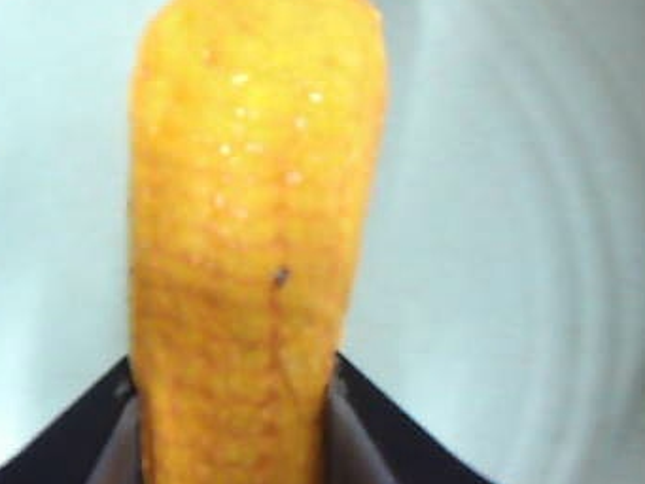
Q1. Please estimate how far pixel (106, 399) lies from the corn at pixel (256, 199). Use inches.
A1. Best guess: 1.4 in.

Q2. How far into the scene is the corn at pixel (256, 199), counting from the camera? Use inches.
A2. 4.7 in, roughly.

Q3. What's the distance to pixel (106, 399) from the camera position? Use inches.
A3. I'd say 4.8 in.

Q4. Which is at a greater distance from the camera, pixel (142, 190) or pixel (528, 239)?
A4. I'd go with pixel (528, 239).

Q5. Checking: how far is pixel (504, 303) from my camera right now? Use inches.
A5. About 6.7 in.

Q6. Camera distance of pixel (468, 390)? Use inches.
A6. Roughly 6.6 in.

